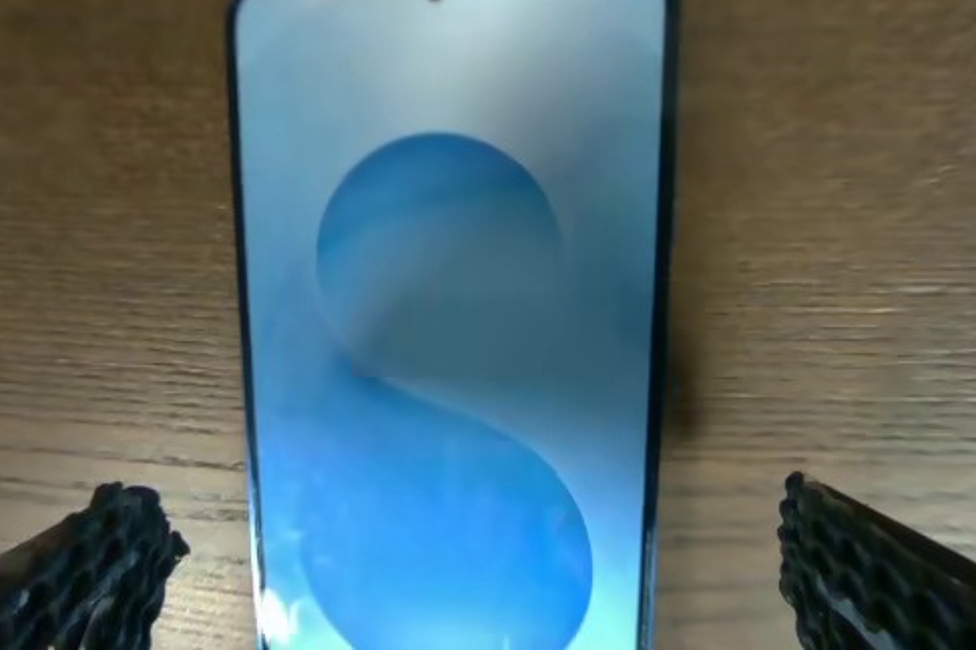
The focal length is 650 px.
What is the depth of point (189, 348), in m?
0.134
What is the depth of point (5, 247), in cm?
14.0
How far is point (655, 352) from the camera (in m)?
0.110
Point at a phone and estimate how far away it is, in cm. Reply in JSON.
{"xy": [450, 85], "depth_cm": 10.9}
